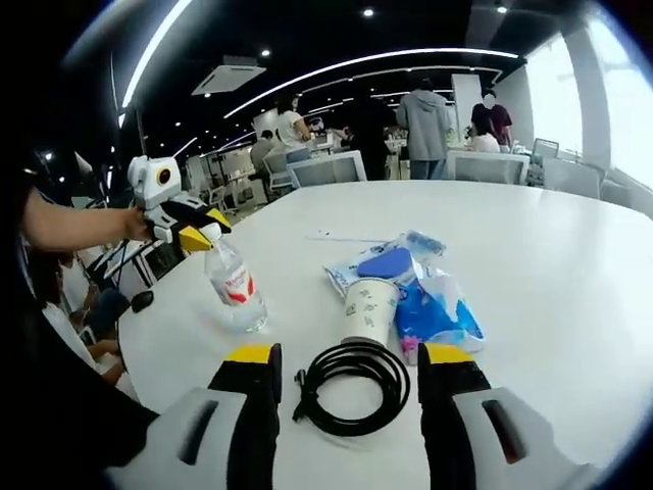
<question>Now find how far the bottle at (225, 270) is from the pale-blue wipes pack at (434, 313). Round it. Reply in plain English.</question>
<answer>I'd say 0.27 m.</answer>
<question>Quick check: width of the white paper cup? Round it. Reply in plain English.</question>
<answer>About 0.06 m across.</answer>
